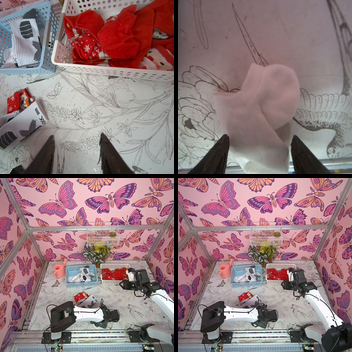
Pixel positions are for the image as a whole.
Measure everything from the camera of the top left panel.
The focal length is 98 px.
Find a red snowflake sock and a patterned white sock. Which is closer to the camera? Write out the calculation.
Red snowflake sock: pixel (13, 102), depth ≈ 37.1 cm
Patterned white sock: pixel (19, 129), depth ≈ 33.5 cm
Comparison: 33.5 < 37.1
Answer: patterned white sock
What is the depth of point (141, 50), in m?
0.219
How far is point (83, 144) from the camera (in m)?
0.274
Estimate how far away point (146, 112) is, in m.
0.234
